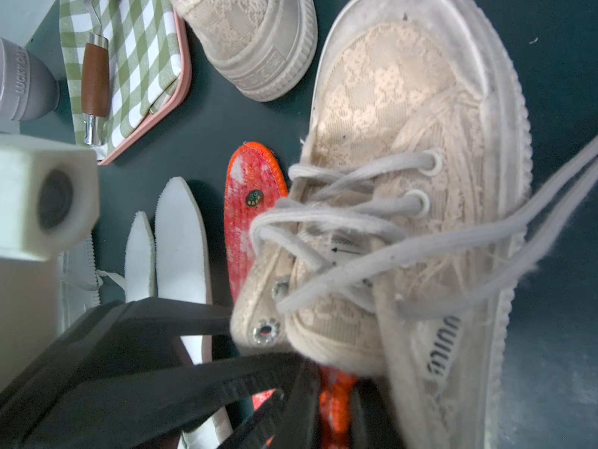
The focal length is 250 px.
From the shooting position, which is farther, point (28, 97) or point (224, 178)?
point (28, 97)

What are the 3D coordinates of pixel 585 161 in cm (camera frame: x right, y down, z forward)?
(13.2, -2.7, 10.1)

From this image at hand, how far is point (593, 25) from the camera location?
0.329 feet

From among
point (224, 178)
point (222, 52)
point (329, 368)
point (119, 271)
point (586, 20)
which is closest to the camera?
point (329, 368)

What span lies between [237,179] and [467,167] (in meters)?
0.176

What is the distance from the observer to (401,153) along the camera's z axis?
8.7 cm

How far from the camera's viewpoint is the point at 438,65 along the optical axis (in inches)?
3.39

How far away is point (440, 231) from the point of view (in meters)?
0.079

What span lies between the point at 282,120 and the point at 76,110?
0.330 metres

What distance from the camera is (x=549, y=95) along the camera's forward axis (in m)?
0.109

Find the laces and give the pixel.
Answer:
(391, 249)

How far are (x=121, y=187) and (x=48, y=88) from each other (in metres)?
0.253

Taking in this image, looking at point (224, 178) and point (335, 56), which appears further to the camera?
point (224, 178)

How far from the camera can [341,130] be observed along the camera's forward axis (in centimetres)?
11.3

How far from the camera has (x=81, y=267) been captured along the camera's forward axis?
1.241 ft

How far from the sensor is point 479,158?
0.253 ft

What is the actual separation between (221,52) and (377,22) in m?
0.109

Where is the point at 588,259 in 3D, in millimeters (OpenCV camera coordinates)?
(133, 15, 101)
